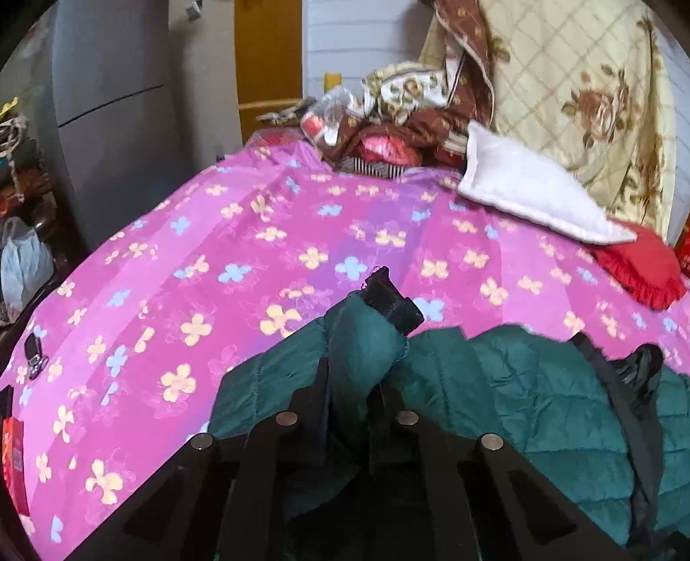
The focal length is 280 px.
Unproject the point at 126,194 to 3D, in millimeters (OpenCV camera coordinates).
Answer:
(-858, -348, 794)

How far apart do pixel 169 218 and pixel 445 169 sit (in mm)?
641

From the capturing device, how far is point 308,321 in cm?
27.3

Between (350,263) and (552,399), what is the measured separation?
27.1cm

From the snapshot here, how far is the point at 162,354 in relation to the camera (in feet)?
0.760

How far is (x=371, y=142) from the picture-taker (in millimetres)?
638

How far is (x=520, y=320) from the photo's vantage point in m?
0.273

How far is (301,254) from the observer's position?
14.06 inches

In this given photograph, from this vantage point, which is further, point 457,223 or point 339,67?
point 339,67

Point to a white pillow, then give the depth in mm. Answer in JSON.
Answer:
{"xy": [528, 194], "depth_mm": 437}

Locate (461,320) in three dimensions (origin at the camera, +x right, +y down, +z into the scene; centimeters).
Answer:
(12.4, 4.2, 27.4)

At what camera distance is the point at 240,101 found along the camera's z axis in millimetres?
981

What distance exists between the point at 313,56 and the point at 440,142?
638 mm

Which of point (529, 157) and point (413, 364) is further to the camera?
point (529, 157)

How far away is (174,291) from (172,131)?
3.355 feet

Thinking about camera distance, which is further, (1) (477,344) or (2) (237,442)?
(1) (477,344)

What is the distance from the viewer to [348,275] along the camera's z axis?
326 millimetres

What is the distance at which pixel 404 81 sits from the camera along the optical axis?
24.90 inches

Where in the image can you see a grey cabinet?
(110, 104)
